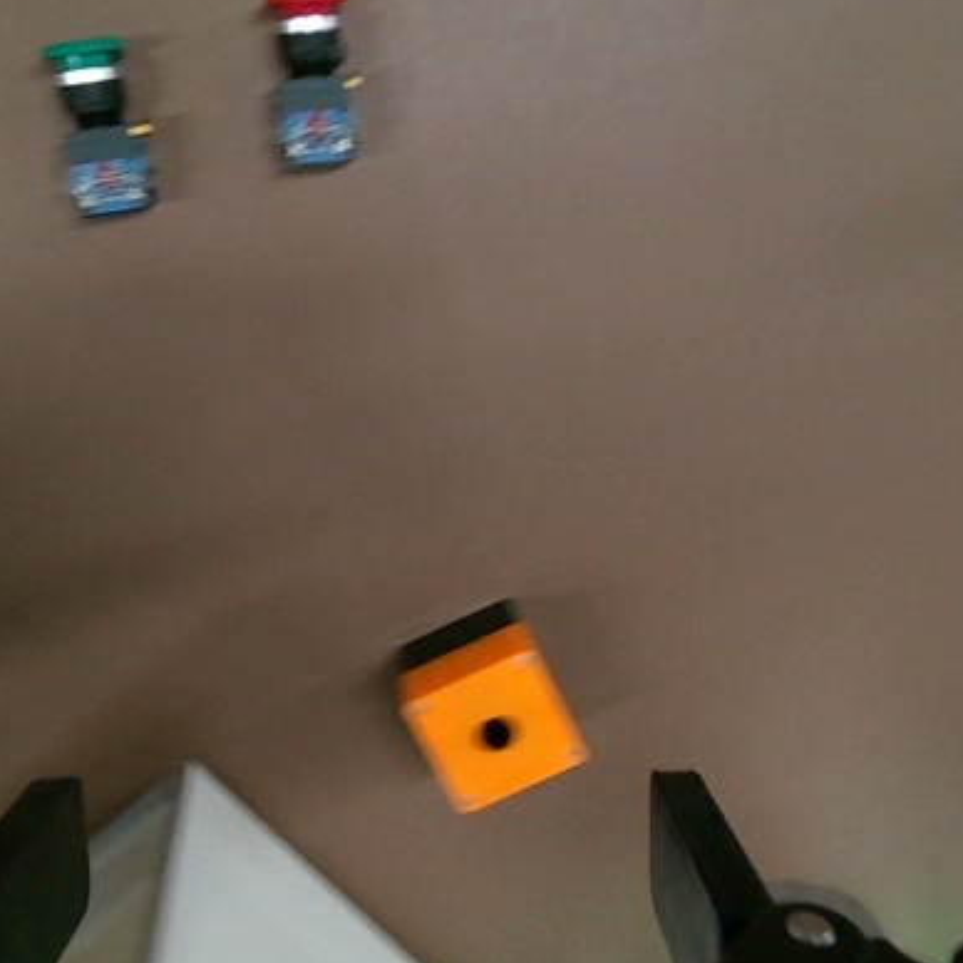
Query: Hey, is the orange box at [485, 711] within 50 centimetres of your fingertips right now? Yes or no?
Result: Yes
